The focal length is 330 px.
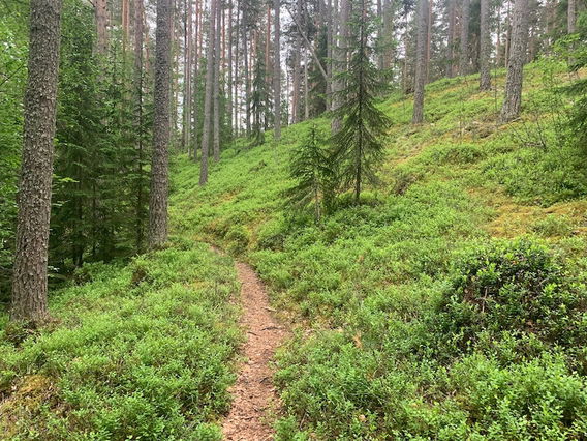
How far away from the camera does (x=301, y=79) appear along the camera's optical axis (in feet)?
144

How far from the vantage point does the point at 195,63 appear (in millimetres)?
32870

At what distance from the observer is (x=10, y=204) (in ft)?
29.1

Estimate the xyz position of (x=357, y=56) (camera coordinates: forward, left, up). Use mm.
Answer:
(10655, -2029, 5226)

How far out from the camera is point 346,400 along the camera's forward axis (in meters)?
4.20

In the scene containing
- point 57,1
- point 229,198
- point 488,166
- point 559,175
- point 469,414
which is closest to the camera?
point 469,414

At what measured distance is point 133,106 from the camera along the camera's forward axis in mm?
13062

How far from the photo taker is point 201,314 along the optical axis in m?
6.72

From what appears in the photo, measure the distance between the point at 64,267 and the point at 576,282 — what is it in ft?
48.9

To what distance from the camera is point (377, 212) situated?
10.5 metres

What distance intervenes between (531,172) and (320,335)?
773 cm

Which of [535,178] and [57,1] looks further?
[535,178]

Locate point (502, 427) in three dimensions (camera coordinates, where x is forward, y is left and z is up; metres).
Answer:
(3.08, -1.94, -1.91)

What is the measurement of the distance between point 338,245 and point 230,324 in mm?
3937

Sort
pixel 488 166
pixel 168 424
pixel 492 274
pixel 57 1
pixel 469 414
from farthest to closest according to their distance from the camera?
pixel 488 166 > pixel 57 1 > pixel 492 274 > pixel 168 424 > pixel 469 414

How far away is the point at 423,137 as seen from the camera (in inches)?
615

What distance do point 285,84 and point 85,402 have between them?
170 feet

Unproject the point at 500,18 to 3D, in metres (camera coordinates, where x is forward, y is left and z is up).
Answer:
(33.86, -21.12, 20.60)

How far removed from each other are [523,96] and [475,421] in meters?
16.0

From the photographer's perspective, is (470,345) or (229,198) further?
(229,198)

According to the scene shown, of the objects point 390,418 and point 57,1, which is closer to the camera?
point 390,418

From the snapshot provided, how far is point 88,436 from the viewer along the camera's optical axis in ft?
12.6

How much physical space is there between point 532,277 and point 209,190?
19.4 meters
